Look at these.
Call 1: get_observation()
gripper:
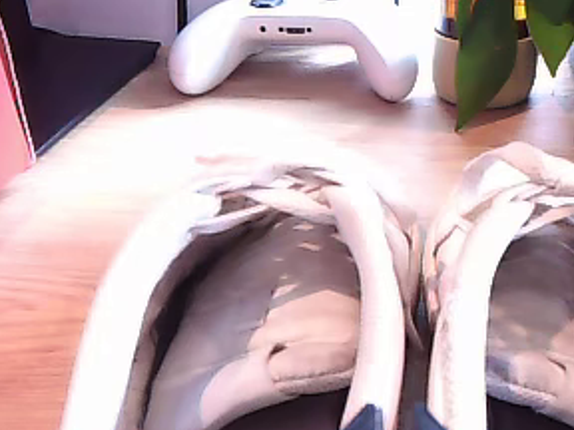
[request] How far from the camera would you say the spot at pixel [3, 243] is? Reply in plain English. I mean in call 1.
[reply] The photo places the spot at pixel [3, 243] at a depth of 17.2 inches.
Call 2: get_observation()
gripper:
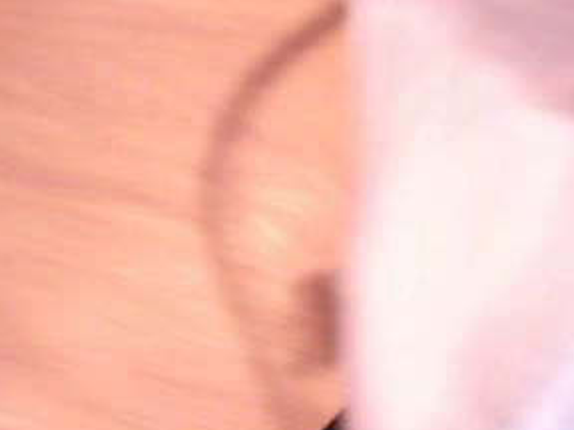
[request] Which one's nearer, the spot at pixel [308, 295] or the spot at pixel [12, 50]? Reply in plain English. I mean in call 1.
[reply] Depth-wise, of the spot at pixel [308, 295] and the spot at pixel [12, 50], the nearer is the spot at pixel [308, 295].
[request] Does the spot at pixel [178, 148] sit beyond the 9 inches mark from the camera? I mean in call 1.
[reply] Yep
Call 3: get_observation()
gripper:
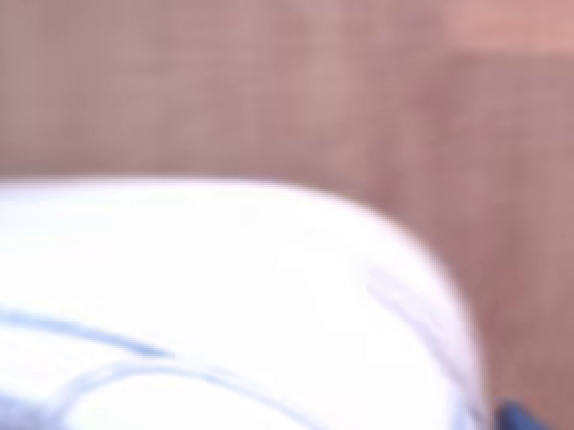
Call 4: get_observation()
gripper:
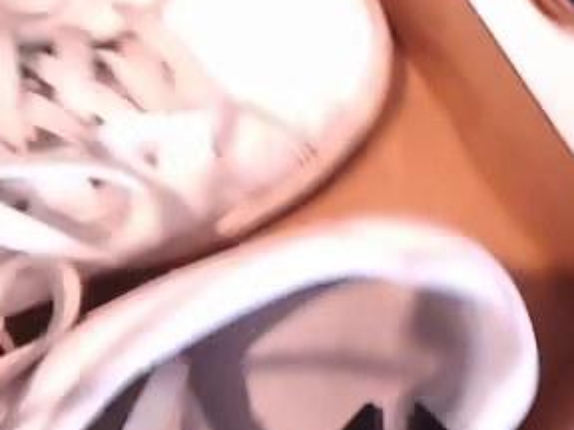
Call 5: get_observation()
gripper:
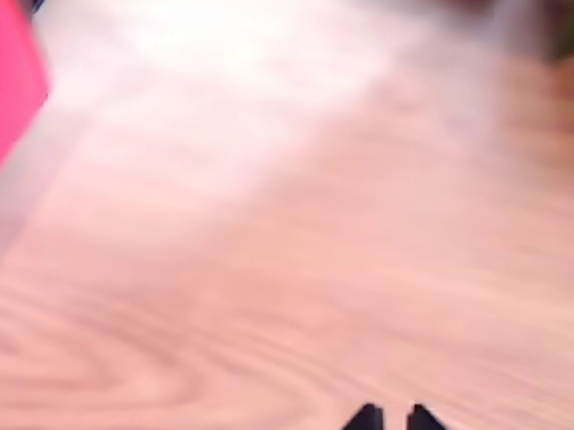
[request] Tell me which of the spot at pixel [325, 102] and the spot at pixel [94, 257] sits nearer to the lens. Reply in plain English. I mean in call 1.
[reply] Out of the spot at pixel [325, 102] and the spot at pixel [94, 257], closest to the camera is the spot at pixel [94, 257].
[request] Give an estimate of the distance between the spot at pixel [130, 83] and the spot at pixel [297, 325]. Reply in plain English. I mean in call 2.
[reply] The Euclidean distance from the spot at pixel [130, 83] to the spot at pixel [297, 325] measures 2.1 inches.
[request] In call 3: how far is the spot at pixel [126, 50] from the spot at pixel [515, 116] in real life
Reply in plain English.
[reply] distance from the spot at pixel [515, 116] to the spot at pixel [126, 50] is roughly 2.7 inches
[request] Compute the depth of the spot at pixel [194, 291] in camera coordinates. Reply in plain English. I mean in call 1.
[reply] As far as I can tell, the spot at pixel [194, 291] is 10.8 inches from the camera.
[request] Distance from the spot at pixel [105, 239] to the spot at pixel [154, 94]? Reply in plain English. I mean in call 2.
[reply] The 3D distance between the spot at pixel [154, 94] and the spot at pixel [105, 239] comes to 1.1 inches.
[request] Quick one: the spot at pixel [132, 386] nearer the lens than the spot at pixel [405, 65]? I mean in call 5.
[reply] Yep
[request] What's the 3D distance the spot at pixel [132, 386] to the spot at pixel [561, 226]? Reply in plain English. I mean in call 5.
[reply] The 3D distance between the spot at pixel [132, 386] and the spot at pixel [561, 226] comes to 7.1 inches.
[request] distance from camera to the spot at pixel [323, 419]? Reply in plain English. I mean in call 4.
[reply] The range from the camera to the spot at pixel [323, 419] is 10.2 inches.
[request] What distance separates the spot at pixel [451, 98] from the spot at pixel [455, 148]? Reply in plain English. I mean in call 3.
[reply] Straight-line distance, the spot at pixel [451, 98] to the spot at pixel [455, 148]: 0.3 inches.
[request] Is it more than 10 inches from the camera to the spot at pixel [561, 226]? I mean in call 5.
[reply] Yep
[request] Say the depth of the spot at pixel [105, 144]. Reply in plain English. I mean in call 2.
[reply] The camera is separated from the spot at pixel [105, 144] by 6.6 inches.
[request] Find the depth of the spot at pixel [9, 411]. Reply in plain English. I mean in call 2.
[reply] The distance between the lens and the spot at pixel [9, 411] is 7.3 inches.
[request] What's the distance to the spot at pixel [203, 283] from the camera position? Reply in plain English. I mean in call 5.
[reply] The distance from the camera to the spot at pixel [203, 283] comes out to 13.9 inches.
